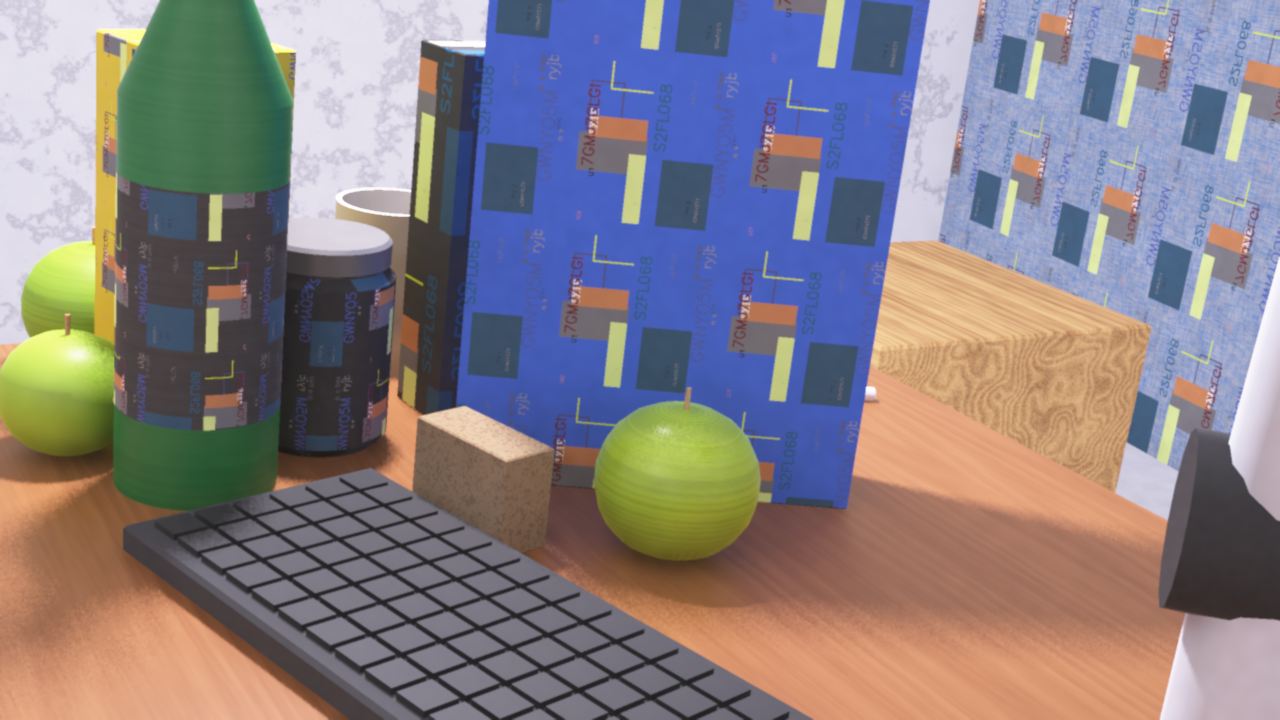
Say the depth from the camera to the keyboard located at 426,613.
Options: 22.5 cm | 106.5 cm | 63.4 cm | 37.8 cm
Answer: 63.4 cm
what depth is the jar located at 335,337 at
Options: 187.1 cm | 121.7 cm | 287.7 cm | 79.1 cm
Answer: 79.1 cm
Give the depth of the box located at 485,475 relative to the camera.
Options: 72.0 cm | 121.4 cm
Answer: 72.0 cm
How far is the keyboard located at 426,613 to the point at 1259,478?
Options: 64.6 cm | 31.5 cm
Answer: 31.5 cm
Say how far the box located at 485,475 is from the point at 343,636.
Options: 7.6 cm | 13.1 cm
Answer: 13.1 cm
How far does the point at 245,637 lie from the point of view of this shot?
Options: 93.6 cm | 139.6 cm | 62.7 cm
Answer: 62.7 cm
